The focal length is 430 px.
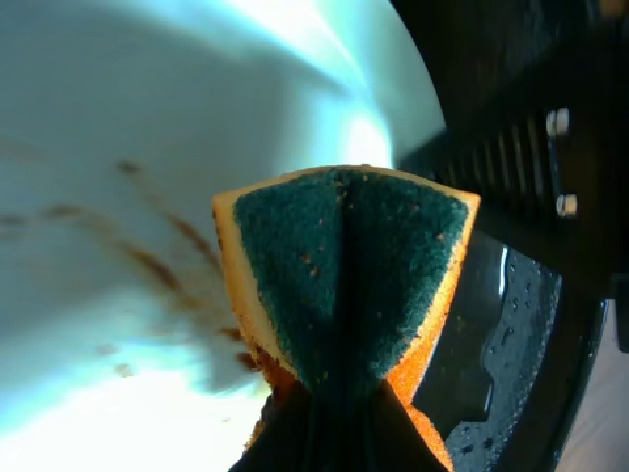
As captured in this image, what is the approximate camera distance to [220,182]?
0.130 meters

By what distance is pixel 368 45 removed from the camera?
0.149 meters

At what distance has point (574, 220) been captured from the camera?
0.343ft

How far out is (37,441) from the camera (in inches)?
4.44

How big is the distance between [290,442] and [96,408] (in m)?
0.082

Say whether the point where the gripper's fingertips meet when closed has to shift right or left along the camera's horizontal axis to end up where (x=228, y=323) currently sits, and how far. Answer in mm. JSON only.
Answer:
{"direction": "left", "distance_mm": 31}

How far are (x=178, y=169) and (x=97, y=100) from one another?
2.6 centimetres

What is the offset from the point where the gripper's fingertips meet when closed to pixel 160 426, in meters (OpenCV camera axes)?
(-0.049, 0.022, 0.031)

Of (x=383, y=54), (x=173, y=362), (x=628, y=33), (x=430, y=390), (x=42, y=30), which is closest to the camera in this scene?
(x=628, y=33)

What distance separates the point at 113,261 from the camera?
11.8 cm

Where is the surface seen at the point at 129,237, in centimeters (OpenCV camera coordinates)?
(-5.1, 0.1, 11.9)

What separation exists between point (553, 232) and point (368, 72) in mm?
84

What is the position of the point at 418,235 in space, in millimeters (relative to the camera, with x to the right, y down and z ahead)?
(20, 0, 81)

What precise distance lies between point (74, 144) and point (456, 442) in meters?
0.193

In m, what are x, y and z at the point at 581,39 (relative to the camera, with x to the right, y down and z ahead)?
(0.061, -0.045, 0.093)

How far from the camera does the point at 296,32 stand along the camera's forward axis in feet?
0.455

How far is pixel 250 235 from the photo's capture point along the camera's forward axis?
0.083 meters

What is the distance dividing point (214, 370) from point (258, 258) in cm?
6.7

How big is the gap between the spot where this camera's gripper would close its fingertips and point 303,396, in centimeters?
2.2

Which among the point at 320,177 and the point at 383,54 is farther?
the point at 383,54

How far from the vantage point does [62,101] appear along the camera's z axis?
11.0 centimetres

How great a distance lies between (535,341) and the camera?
21.8 cm

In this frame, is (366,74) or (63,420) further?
(366,74)

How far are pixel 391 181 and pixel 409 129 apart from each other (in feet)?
0.264

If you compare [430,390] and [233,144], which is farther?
[430,390]

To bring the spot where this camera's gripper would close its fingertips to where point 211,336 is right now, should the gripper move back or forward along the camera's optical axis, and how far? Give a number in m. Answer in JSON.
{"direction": "forward", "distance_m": 0.038}

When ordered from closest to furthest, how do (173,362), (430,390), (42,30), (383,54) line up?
(42,30), (173,362), (383,54), (430,390)
